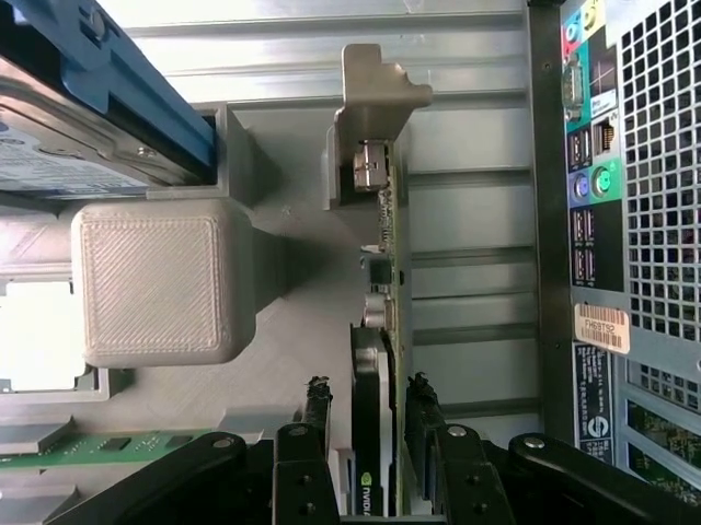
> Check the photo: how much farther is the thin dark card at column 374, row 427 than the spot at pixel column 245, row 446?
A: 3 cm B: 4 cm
B
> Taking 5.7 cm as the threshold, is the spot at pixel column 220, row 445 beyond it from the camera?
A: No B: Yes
B
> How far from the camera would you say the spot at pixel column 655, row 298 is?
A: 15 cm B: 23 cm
A
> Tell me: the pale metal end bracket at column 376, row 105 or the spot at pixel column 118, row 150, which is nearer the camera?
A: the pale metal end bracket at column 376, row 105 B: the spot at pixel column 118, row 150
A
